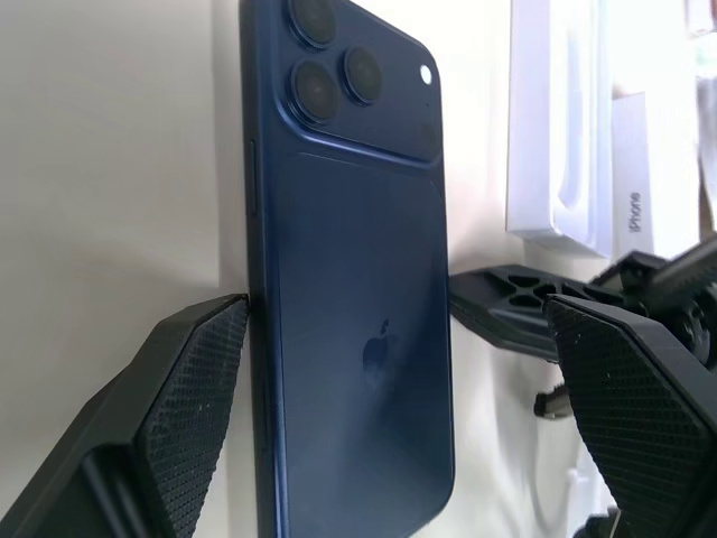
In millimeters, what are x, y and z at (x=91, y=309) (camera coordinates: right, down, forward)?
(-44, 6, 72)

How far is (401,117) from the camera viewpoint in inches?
4.87

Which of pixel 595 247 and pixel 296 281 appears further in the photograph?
pixel 595 247

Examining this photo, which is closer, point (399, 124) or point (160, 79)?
point (160, 79)

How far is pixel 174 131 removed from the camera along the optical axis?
0.085 meters

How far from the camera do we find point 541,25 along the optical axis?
0.190 meters

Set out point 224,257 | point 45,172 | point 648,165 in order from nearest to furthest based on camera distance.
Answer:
point 45,172 → point 224,257 → point 648,165

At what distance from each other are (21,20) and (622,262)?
0.180 metres

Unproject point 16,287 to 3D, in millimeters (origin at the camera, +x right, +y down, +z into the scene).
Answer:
(-52, 2, 66)

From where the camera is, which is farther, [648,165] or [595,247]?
[648,165]

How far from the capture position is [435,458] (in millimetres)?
128

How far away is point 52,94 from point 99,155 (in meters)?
0.011

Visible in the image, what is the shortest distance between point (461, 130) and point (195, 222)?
0.108 meters

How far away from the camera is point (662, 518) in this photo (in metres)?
0.063

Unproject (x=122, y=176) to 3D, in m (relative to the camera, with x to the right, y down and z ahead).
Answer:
(-0.042, -0.017, 0.077)

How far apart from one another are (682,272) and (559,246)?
0.228 feet

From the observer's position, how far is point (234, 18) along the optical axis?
0.313 feet

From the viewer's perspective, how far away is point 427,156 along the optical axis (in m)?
0.131

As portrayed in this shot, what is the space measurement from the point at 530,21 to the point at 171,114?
0.172m

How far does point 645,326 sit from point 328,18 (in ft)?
0.311

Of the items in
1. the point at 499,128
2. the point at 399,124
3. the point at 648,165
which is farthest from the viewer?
the point at 648,165

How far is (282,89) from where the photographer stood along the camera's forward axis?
9.7 centimetres

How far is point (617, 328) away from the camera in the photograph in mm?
76
